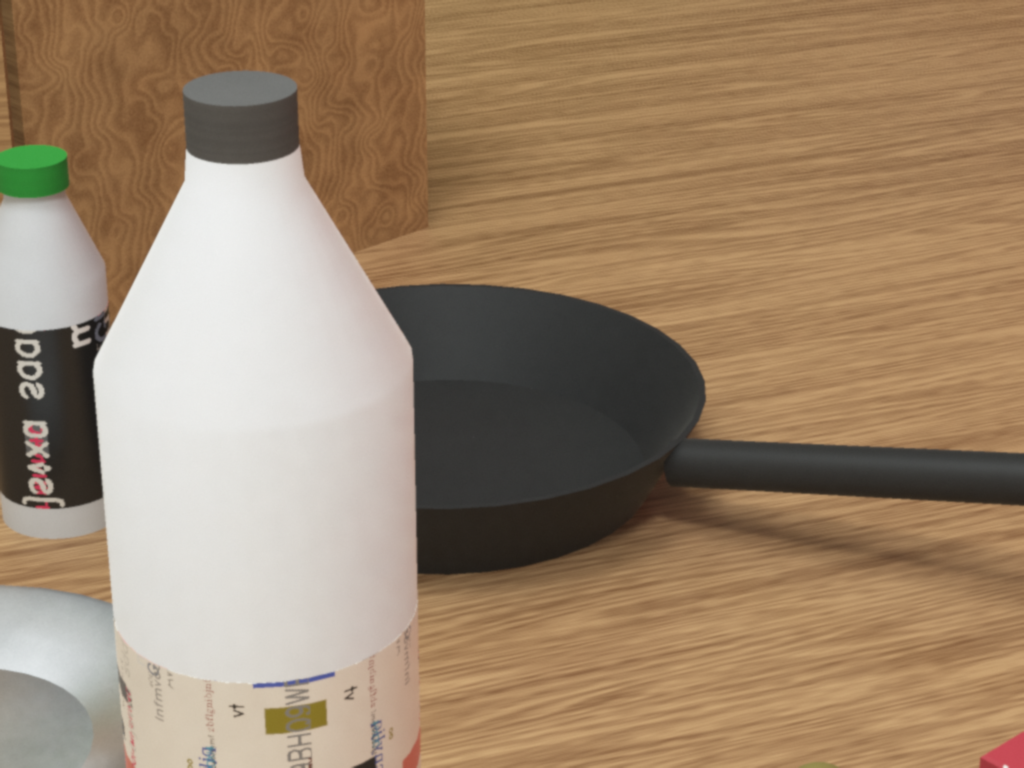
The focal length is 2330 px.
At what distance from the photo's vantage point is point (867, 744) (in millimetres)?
887

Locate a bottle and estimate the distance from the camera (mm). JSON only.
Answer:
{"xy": [48, 351], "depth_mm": 994}

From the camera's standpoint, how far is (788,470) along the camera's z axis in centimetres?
98.9

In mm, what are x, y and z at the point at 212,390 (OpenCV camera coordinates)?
(-78, 2, 608)

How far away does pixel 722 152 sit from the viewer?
4.894 feet

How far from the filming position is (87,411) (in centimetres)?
101.4

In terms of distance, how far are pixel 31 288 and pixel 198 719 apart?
377 mm

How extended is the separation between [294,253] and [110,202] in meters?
0.612

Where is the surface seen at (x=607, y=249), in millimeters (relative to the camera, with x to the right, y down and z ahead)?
(55, -77, 1342)

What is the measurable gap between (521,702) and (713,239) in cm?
50.2

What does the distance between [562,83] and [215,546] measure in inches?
40.75

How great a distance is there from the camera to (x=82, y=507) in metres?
1.030

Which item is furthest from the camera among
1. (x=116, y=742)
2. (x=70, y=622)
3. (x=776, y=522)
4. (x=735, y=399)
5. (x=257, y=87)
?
(x=735, y=399)

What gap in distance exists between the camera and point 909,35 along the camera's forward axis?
1724 millimetres

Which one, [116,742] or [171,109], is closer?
[116,742]

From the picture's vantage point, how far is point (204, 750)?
652mm

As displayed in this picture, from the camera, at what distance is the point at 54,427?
3.312 ft
